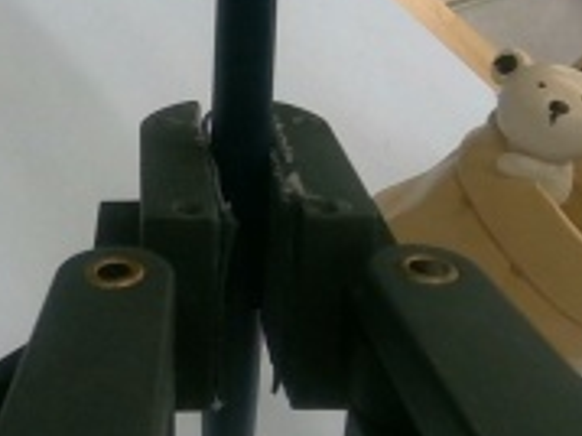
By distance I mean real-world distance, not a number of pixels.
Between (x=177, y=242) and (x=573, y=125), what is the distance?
0.138m

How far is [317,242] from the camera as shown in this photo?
8.1 cm

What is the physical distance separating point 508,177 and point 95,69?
0.146 metres

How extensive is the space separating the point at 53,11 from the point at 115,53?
2.9 centimetres

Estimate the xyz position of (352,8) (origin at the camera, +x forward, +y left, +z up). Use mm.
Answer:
(388, -32, 114)

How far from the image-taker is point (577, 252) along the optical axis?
196 mm

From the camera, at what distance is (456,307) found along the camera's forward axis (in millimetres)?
72

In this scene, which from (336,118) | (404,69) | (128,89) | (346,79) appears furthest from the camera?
(404,69)

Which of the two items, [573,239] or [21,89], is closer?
[573,239]

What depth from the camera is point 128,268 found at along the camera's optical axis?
0.074 metres

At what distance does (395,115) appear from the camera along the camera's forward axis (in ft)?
1.118

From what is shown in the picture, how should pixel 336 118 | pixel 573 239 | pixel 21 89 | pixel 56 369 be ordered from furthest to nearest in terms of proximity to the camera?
pixel 336 118
pixel 21 89
pixel 573 239
pixel 56 369

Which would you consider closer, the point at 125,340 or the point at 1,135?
the point at 125,340

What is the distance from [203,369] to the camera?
8.3cm

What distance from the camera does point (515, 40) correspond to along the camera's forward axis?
7.867 ft

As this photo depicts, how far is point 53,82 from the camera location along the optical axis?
0.237m

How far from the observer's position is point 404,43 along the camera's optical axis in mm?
392

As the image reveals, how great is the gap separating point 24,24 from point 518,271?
184 mm

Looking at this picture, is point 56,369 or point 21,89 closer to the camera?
point 56,369

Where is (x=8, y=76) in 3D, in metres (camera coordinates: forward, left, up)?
(0.227, 0.096, 0.048)

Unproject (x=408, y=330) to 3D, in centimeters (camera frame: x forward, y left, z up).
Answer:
(6.8, -1.0, -1.0)

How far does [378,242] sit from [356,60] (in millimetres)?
284
